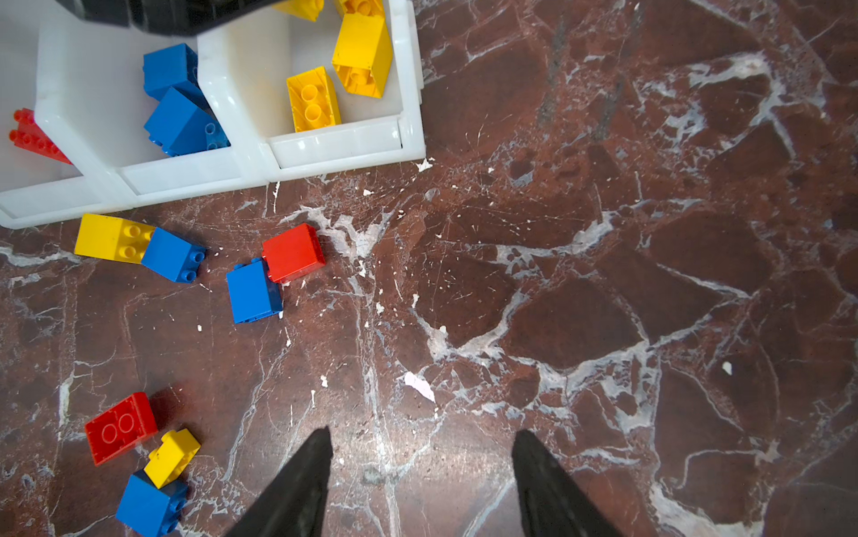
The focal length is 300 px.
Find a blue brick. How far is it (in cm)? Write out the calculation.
Location: (150, 508)
Opposite edges: (123, 494), (179, 515)
Size in pixels = sqrt((179 - 123)^2 + (515 - 494)^2) = 60 px
Physical size: about 4.4 cm
Distance from the camera = focal length * physical size / size in pixels = 300 * 4.4 / 60 = 22.0 cm
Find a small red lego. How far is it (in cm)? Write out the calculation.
Location: (293, 256)
Opposite edges: (268, 265), (318, 242)
Size in pixels = sqrt((318 - 268)^2 + (265 - 242)^2) = 55 px
Physical size: about 4.2 cm
Distance from the camera = focal length * physical size / size in pixels = 300 * 4.2 / 55 = 22.9 cm
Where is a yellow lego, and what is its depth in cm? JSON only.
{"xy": [111, 237], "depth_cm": 23.8}
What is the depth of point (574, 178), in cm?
22.3
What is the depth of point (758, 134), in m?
0.21
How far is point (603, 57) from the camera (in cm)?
22.9
